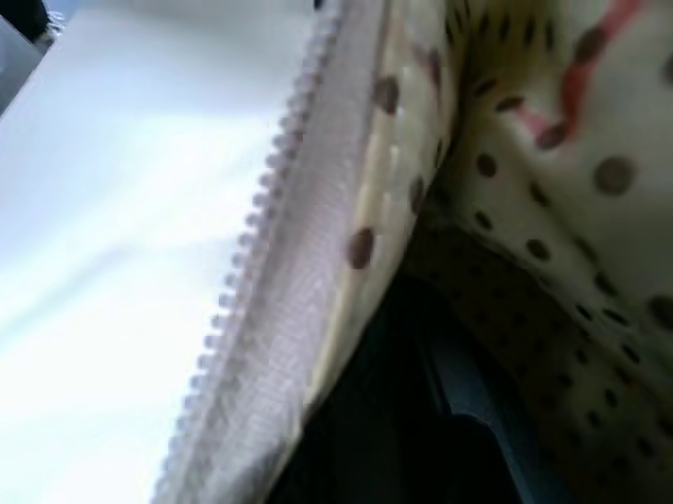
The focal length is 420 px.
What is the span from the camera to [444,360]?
0.064 m

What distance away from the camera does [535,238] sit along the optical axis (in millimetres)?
64

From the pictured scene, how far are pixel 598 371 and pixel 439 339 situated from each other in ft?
0.109

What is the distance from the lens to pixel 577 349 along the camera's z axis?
3.01 inches

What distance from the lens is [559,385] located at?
3.10 inches

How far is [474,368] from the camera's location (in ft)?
0.209

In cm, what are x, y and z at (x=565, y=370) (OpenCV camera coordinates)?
(4.5, 2.3, 7.8)

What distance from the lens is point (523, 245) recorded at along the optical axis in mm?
67

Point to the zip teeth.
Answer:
(246,239)

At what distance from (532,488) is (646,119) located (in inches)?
2.00

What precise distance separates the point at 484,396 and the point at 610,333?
2.5 cm

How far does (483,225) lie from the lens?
0.070 m

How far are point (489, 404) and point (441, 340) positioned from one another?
1.2 centimetres

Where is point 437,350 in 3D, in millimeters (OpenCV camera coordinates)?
(17, 16, 65)

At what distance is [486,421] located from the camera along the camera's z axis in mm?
57
